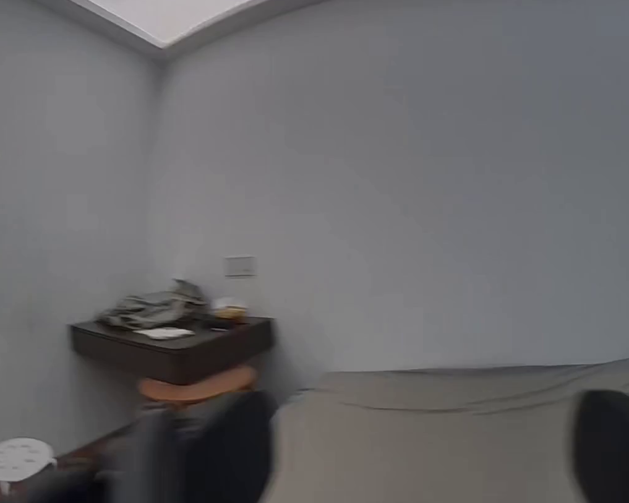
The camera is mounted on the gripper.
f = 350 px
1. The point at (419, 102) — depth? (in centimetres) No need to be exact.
135 centimetres
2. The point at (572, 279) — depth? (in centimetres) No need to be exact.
108 centimetres
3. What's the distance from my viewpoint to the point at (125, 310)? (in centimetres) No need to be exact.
153 centimetres
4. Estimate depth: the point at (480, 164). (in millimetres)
1244 millimetres
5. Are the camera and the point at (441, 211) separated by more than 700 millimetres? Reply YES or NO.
YES
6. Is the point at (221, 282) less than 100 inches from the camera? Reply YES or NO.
YES
